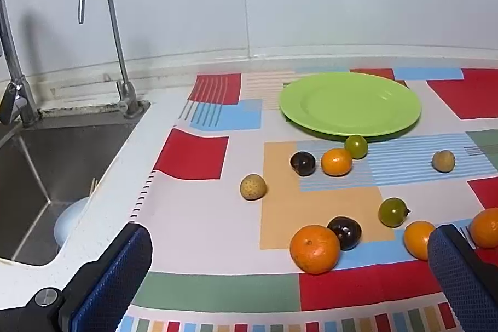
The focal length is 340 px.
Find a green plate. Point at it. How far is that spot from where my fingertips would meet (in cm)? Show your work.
Where the fingertips would meet: pixel (288, 218), depth ≈ 13.1 cm
Green plate: pixel (331, 103), depth ≈ 52.2 cm
Ahead = object depth − fingertip depth = 52.2 − 13.1 = 39.1 cm
Right of the fingertips ≈ 6.5 cm
Down from the fingertips ≈ -7.7 cm
Total distance = √(ahead² + right² + down²) = √(39.1² + 6.5² + (-7.7)²) = 40.4 cm
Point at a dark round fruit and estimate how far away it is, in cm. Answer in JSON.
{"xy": [349, 232], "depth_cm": 27.4}
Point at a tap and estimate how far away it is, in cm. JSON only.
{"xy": [18, 101], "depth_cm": 51.3}
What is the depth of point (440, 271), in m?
0.10
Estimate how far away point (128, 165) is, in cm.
40.4
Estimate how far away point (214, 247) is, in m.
0.29
